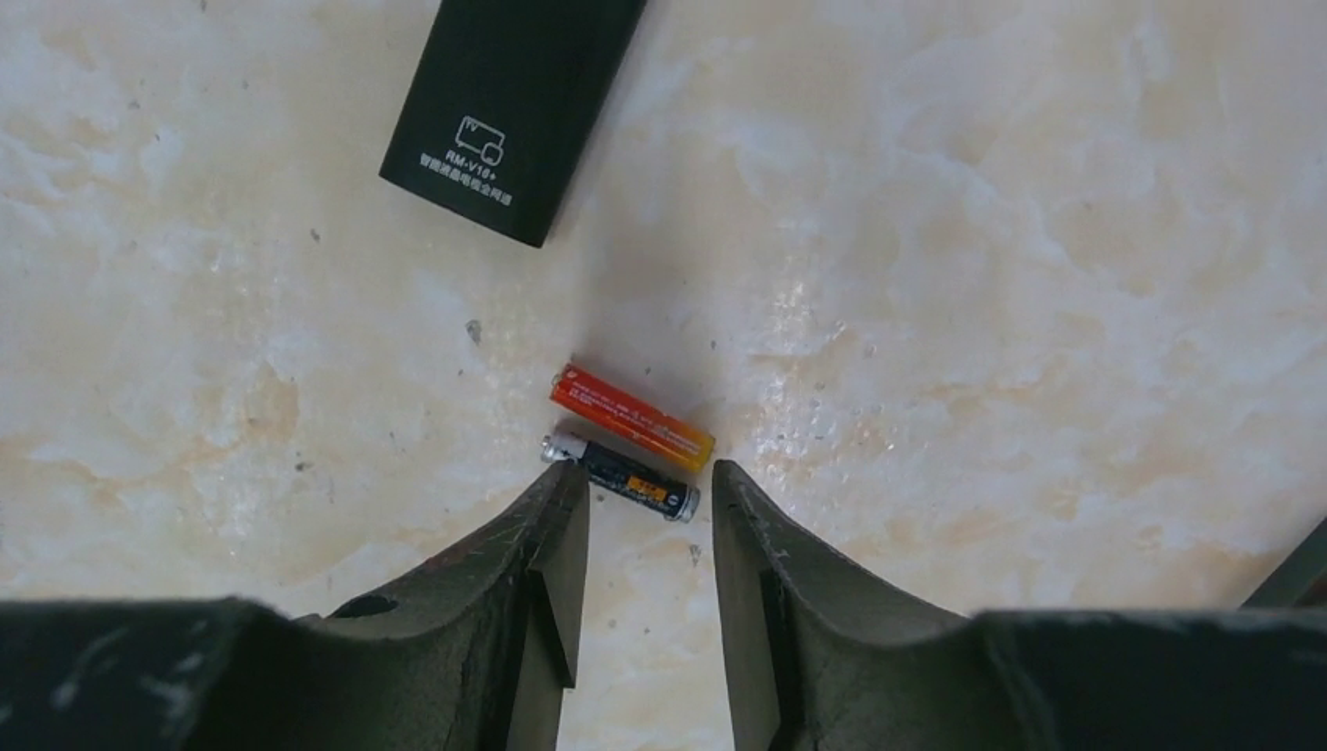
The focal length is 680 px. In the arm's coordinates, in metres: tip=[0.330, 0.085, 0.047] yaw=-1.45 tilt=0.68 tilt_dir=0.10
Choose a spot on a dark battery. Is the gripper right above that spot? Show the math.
Dark battery: at (620, 473)
Where the gripper would land: (645, 443)
Offset right in the image: about -0.006 m
Offset up in the image: about -0.007 m
Image right, in the arm's axes = (cos(yaw), sin(yaw)) = (cos(-1.45), sin(-1.45)) = (0.121, -0.993)
Image up, in the arm's axes = (-sin(yaw), cos(yaw)) = (0.993, 0.121)
Move = offset right * image right + offset up * image up = -0.006 * (0.121, -0.993) + (-0.007) * (0.993, 0.121) = (-0.008, 0.005) m
Target = tip + move = (0.330, 0.085) + (-0.008, 0.005) = (0.322, 0.090) m
Length of the move = sqrt((-0.008)^2 + 0.005^2) = 0.009 m
Lined up (within 0.02 m)? 0.009 < 0.02, so yes
